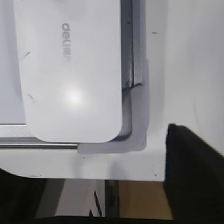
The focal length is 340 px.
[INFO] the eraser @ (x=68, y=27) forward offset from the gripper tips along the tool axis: 8.7 centimetres
